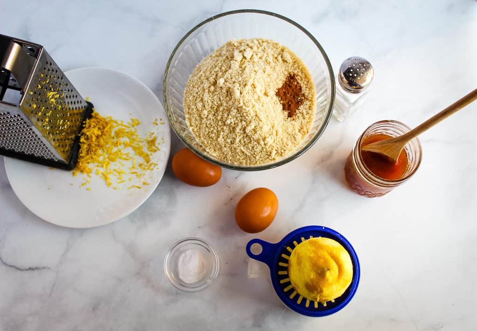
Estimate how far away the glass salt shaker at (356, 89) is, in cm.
48.1
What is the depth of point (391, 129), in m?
0.479
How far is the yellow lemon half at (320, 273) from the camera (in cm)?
43.4
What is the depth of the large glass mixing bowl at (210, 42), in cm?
49.3
